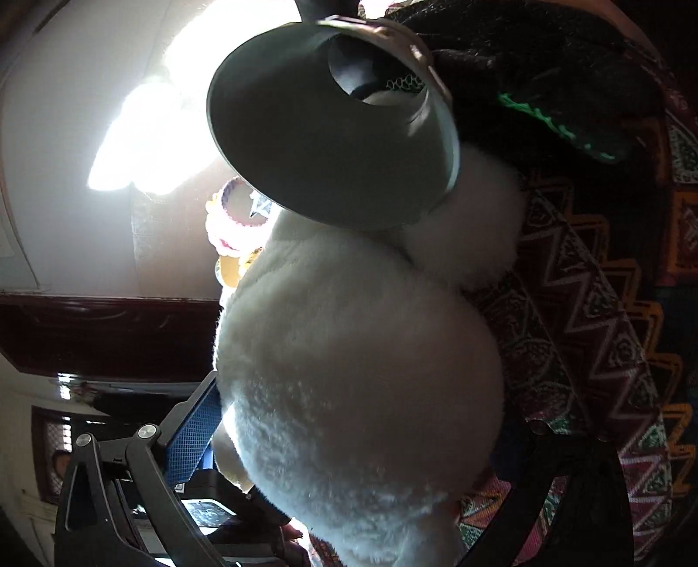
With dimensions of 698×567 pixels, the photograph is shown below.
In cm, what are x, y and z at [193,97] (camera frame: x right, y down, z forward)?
(-33.1, -44.0, 40.2)

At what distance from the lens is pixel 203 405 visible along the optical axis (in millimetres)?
79

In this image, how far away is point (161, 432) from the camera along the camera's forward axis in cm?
6.1

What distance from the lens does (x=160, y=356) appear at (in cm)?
140.9

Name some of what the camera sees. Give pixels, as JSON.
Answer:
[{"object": "black knitted cloth", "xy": [545, 96]}, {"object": "grey metal cone", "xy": [331, 130]}]

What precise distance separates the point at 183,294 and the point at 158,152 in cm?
57.9

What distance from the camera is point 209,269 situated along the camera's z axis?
2.805ft

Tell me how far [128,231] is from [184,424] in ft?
2.724

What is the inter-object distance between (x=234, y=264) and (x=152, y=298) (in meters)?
0.791

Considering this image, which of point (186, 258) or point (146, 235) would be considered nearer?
point (146, 235)

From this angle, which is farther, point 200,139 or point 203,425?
point 200,139

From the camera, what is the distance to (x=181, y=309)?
0.956 metres

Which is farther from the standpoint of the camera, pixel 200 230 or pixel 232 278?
pixel 200 230

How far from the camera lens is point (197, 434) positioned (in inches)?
2.89

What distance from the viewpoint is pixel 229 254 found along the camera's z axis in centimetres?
27.7

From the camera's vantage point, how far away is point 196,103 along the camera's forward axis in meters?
0.417

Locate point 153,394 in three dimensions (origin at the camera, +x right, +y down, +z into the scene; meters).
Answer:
(-1.406, 0.730, 1.522)

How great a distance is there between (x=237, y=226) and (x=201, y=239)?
62.0 cm
